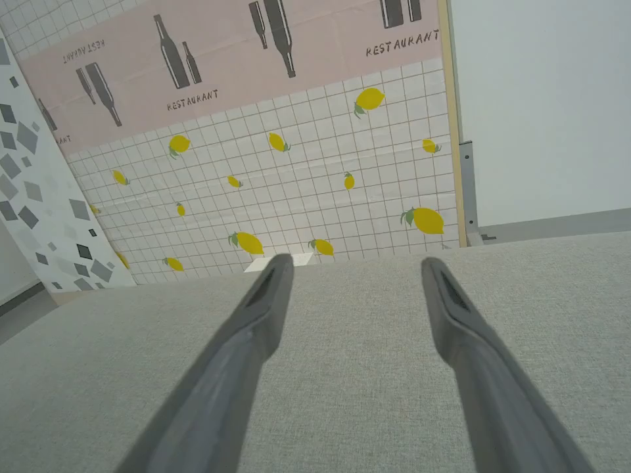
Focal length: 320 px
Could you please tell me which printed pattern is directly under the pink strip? Yellow lemons on a white grid
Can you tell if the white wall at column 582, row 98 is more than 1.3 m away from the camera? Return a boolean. False
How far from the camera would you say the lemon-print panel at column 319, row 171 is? 0.928 m.
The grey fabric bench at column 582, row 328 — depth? 0.248 m.
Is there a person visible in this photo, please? No, there is not.
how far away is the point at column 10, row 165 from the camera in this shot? 1.241 m.
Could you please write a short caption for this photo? Gripper over a grey surface facing a patterned panel
